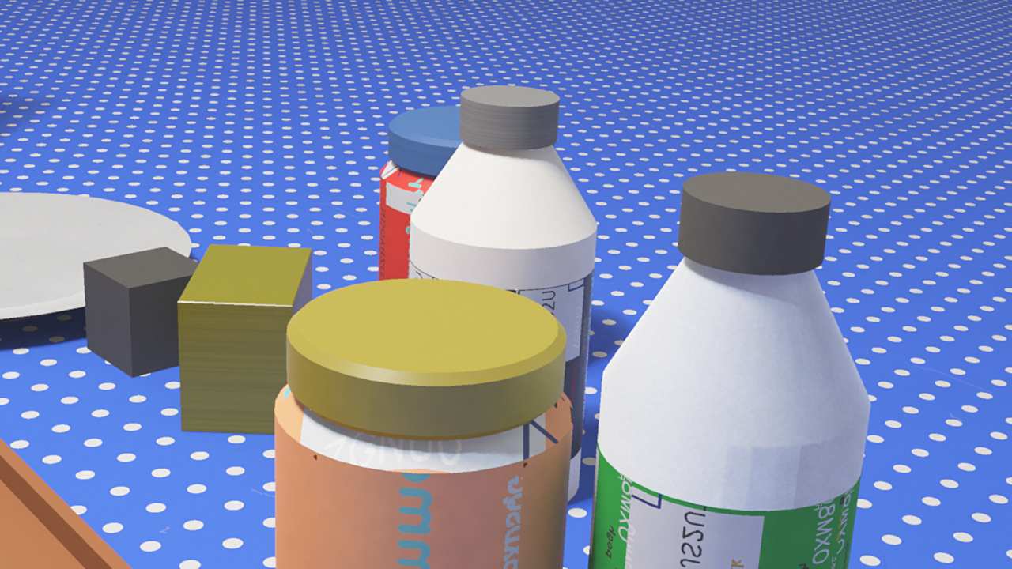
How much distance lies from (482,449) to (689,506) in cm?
4.3

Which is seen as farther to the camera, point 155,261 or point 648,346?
point 155,261

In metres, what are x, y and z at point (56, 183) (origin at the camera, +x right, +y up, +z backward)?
(-0.241, 0.054, -0.789)

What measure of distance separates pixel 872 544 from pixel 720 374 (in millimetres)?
192

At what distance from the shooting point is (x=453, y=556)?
0.303m

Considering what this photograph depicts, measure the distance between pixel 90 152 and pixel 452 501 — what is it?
613 millimetres

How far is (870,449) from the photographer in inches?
20.58

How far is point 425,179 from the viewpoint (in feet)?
1.736

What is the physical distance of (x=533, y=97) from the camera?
0.445m

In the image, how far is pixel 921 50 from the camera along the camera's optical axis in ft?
4.337

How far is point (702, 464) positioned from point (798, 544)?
0.027 m

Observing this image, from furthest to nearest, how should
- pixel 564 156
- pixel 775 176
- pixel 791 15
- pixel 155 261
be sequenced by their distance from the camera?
pixel 791 15, pixel 564 156, pixel 155 261, pixel 775 176

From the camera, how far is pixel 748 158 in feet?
3.001

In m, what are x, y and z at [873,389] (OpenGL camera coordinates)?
(0.143, -0.041, -0.575)

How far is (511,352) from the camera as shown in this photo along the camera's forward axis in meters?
0.306

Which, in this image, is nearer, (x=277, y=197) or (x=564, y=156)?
(x=277, y=197)

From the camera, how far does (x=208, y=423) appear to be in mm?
509
